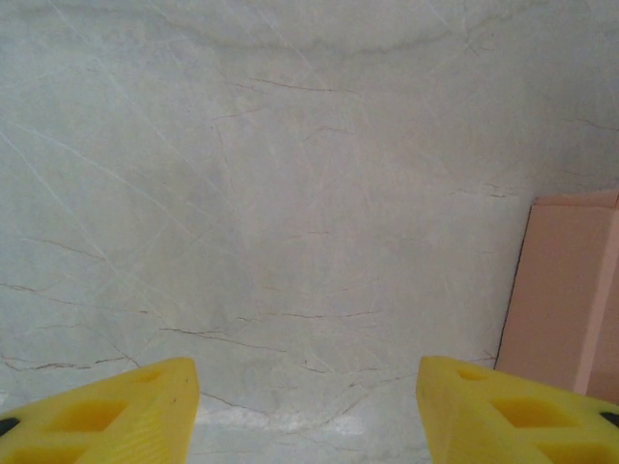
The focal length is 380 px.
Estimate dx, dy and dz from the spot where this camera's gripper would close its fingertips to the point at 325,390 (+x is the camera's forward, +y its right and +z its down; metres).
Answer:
(0.068, 0.008, 0.031)

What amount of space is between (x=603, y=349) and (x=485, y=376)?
0.179m

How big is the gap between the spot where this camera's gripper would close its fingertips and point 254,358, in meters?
0.062

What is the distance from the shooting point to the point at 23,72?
0.387 ft

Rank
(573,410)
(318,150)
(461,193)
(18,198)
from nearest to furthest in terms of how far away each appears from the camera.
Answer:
1. (573,410)
2. (18,198)
3. (318,150)
4. (461,193)

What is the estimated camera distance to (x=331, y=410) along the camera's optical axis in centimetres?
16.3

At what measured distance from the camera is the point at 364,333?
0.164 metres

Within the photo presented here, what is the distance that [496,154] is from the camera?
0.579 ft

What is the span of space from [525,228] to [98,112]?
0.630 ft

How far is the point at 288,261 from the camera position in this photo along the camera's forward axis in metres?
0.151

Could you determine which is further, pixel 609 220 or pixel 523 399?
pixel 609 220

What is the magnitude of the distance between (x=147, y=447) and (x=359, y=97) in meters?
0.136

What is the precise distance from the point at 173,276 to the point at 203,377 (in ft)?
0.134

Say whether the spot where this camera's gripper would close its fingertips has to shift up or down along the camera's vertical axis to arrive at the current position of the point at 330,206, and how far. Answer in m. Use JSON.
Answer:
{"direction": "up", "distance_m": 0.046}

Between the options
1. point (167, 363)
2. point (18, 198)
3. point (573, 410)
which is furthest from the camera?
point (18, 198)

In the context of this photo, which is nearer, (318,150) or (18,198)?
(18,198)

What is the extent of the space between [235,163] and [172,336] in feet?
0.223

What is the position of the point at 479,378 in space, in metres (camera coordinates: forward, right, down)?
(0.076, 0.035, 0.029)

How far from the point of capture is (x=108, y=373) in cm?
13.4

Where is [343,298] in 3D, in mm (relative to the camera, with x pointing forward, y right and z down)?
(160, 17, 27)

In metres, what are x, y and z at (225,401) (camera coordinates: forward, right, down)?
(0.148, -0.031, 0.066)

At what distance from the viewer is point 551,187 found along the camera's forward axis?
0.189m

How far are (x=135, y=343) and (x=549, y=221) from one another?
0.605 ft

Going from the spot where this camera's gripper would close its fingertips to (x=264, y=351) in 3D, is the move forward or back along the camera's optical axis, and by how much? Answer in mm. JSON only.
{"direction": "forward", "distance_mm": 58}

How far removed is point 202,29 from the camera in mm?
133

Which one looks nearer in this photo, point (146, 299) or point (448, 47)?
point (146, 299)

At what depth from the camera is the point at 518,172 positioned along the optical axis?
18.2cm
